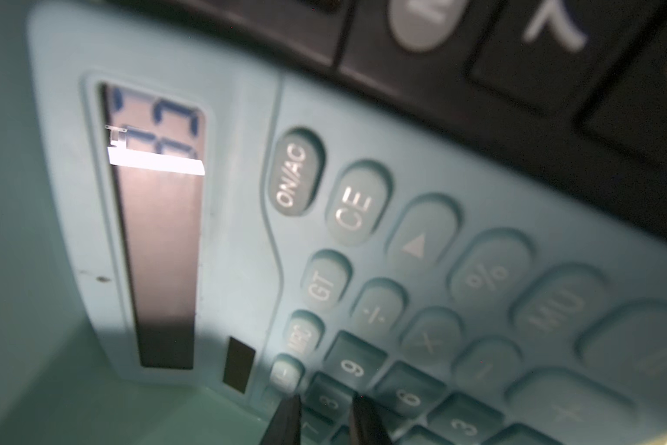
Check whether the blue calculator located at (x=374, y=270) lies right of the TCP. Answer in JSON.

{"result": true}

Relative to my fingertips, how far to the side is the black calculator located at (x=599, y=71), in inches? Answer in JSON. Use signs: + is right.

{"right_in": 1.7}

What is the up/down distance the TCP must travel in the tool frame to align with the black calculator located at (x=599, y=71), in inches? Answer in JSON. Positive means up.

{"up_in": 3.6}

